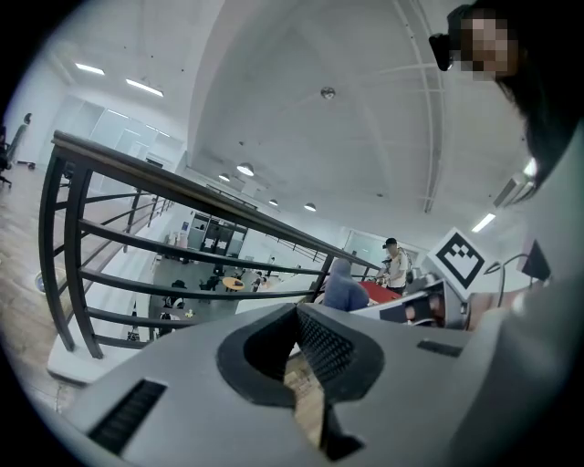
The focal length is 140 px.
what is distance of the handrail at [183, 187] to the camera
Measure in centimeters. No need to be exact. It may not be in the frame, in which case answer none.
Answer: Roughly 39 centimetres.
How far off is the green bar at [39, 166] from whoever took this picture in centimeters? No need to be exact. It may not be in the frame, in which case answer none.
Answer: none
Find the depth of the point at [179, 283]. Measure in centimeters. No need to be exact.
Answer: Roughly 340 centimetres.
